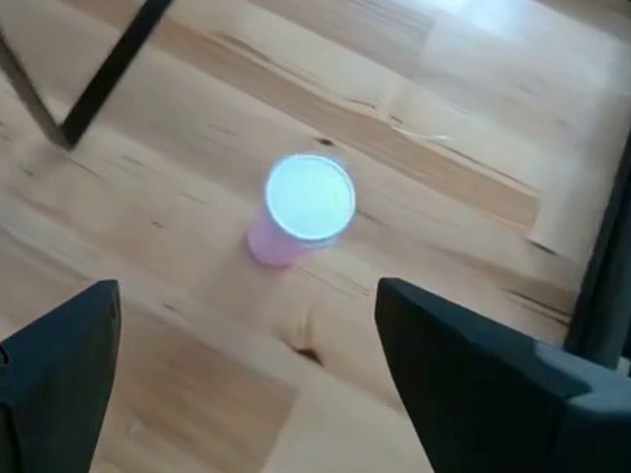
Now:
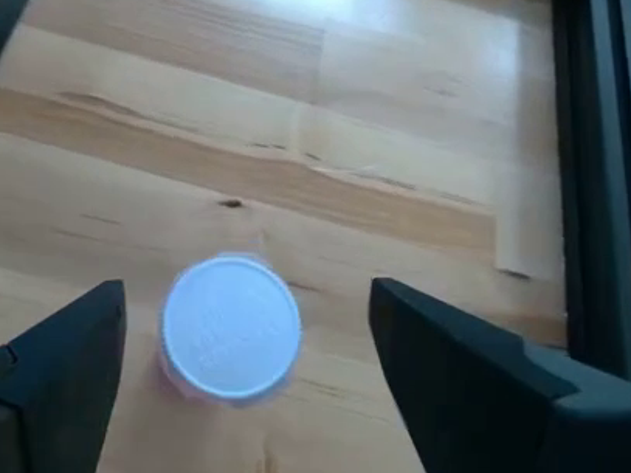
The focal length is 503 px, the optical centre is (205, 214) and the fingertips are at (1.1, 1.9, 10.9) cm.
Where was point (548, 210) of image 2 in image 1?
[591, 206]
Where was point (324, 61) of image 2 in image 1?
[428, 45]
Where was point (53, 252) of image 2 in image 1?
[188, 146]
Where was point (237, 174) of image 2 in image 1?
[334, 120]
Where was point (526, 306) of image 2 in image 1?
[546, 274]
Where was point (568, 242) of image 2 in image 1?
[600, 237]
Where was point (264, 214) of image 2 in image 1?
[347, 154]
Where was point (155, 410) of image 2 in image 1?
[236, 271]
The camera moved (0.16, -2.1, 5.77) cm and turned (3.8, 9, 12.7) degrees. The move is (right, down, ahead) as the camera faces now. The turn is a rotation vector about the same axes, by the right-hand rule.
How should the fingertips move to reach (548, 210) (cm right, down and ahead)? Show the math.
Match in image 1: (591, 206)
Lens distortion: small
Corrected for the turn = (591, 206) rotated by (-3.8, -9, -12.7) degrees = (471, 170)
Parallax in x = 471 - 548 = -77 px
Pixels from centre = 471 - 205 = 266 px
Depth = (focal length × move right - pixels from centre × move ahead) / parallax = (503 × 0.16 - 266 × 5.77) / (-77) = (80.48 - 1534.82) / (-77) = -1454.34 / (-77) = 18.9 cm
Right of the camera = (x - centre x) × depth / focal length = (548 - 205) × 18.9 / 503 = 12.9 cm
Down from the camera = (y - centre y) × depth / focal length = (210 - 214) × 18.9 / 503 = -0.2 cm
Offset = (right, down, depth) - fingertips = (12.9, -0.2, 18.9) - (1.1, 1.9, 10.9) = (11.8, -2.1, 8.0) cm
Between the fingers? no
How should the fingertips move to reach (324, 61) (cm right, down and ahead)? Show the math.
Match in image 1: (428, 45)
Lens distortion: small
Corrected for the turn = (428, 45) rotated by (-3.8, -9, -12.7) degrees = (301, 55)
Parallax in x = 301 - 324 = -23 px
Pixels from centre = 301 - 205 = 96 px
Depth = (focal length × move right - pixels from centre × move ahead) / parallax = (503 × 0.16 - 96 × 5.77) / (-23) = (80.48 - 553.92) / (-23) = -473.44 / (-23) = 20.6 cm
Right of the camera = (x - centre x) × depth / focal length = (324 - 205) × 20.6 / 503 = 4.9 cm
Down from the camera = (y - centre y) × depth / focal length = (61 - 214) × 20.6 / 503 = -6.3 cm
Offset = (right, down, depth) - fingertips = (4.9, -6.3, 20.6) - (1.1, 1.9, 10.9) = (3.8, -8.2, 9.7) cm
Between the fingers? no
